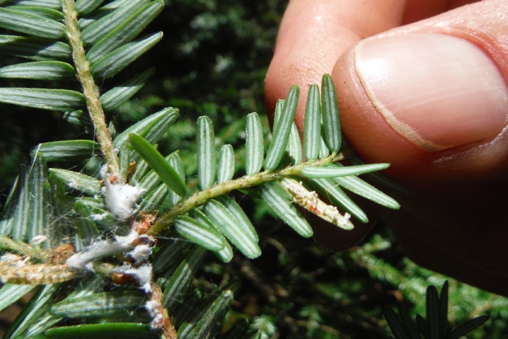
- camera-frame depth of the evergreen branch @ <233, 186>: 6.2 cm
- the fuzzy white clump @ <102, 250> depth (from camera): 5.9 cm
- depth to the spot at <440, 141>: 8.9 cm
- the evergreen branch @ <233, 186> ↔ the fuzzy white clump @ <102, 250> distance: 1.4 cm
